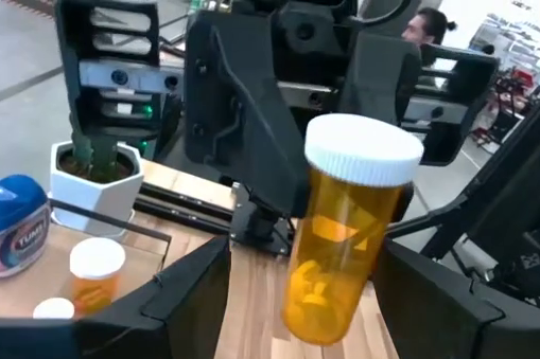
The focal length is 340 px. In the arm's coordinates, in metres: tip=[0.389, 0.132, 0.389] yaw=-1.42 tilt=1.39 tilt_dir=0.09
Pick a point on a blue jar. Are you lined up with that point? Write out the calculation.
Blue jar: at (7, 229)
Spot straight below the gripper: (307, 253)
Gap right in the image: about -0.198 m
Gap up in the image: about 0.156 m
Image right, in the arm's axes = (cos(yaw), sin(yaw)) = (cos(-1.42), sin(-1.42)) = (0.150, -0.989)
Image up, in the arm's axes = (-sin(yaw), cos(yaw)) = (0.989, 0.150)
Move = gap right * image right + gap up * image up = -0.198 * (0.150, -0.989) + 0.156 * (0.989, 0.150) = (0.125, 0.219) m
New position = tip + move = (0.389, 0.132) + (0.125, 0.219) = (0.514, 0.351) m
Distance to move = sqrt(0.125^2 + 0.219^2) = 0.252 m
Lined up (within 0.02 m)? 0.252 >= 0.02, so no
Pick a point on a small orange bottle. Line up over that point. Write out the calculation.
Small orange bottle: at (94, 272)
Spot straight below the gripper: (307, 253)
Gap right in the image: about -0.113 m
Gap up in the image: about 0.136 m, ignoring height (the point only appears below the landing spot because of the viewpoint)
Image right, in the arm's axes = (cos(yaw), sin(yaw)) = (cos(-1.42), sin(-1.42)) = (0.150, -0.989)
Image up, in the arm's axes = (-sin(yaw), cos(yaw)) = (0.989, 0.150)
Move = gap right * image right + gap up * image up = -0.113 * (0.150, -0.989) + 0.136 * (0.989, 0.150) = (0.118, 0.132) m
New position = tip + move = (0.389, 0.132) + (0.118, 0.132) = (0.507, 0.264) m
Distance to move = sqrt(0.118^2 + 0.132^2) = 0.177 m
Lined up before moving (within 0.02 m)? 0.177 >= 0.02, so no
